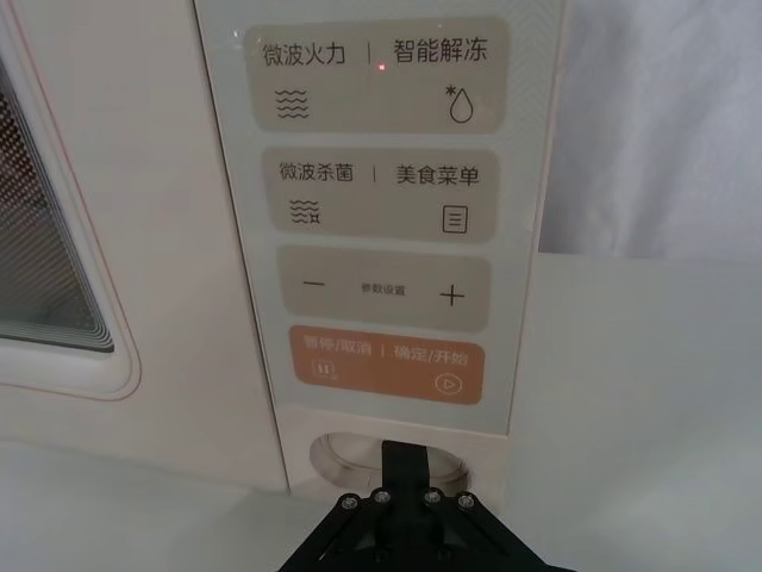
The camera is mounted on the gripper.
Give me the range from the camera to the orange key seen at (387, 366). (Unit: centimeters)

around 14.0 centimeters

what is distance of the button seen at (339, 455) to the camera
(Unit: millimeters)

around 167 millimeters

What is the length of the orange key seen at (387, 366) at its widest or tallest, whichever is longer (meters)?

around 0.058 meters

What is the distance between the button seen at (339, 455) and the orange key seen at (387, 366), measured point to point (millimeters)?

around 48 millimeters

